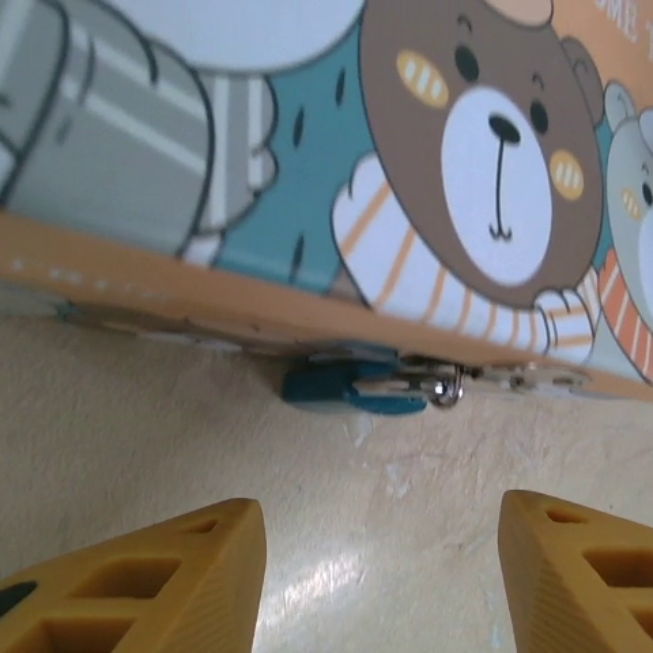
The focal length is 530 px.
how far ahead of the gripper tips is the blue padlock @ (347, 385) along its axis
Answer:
Around 2.3 cm forward.
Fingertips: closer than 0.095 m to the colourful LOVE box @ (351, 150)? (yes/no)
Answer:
yes
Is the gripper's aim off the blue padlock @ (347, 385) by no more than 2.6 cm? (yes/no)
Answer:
yes
